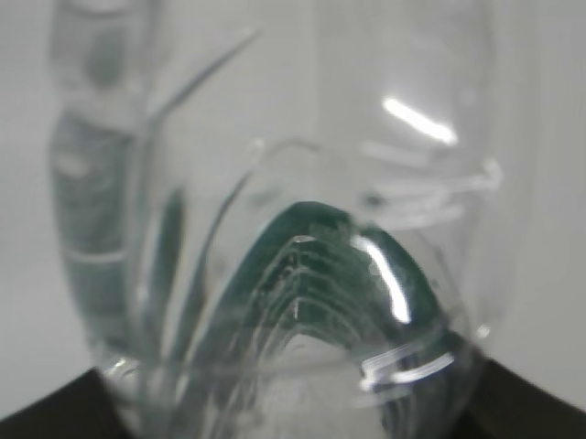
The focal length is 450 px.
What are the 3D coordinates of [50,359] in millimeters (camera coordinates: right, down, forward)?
(-218, 140, 405)

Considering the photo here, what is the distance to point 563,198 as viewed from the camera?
32.4 cm

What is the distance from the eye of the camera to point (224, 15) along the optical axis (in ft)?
1.09

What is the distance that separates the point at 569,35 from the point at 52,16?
0.37 m

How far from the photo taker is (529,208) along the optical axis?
0.34 m

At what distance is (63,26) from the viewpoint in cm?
33.5

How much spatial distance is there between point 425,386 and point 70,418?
0.192ft

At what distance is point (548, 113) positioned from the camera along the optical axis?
0.32 m

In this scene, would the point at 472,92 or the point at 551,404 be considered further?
the point at 472,92

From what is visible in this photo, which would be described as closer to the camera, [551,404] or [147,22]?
[551,404]

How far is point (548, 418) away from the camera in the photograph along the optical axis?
0.203 feet

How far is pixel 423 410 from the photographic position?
0.08 metres

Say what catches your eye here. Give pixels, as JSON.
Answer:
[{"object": "bottle", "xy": [293, 229]}]

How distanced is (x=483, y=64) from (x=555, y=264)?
15.6 cm

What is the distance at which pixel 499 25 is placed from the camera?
1.082 ft

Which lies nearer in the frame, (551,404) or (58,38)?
(551,404)

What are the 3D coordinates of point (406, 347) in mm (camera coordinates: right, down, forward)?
(24, 30, 95)
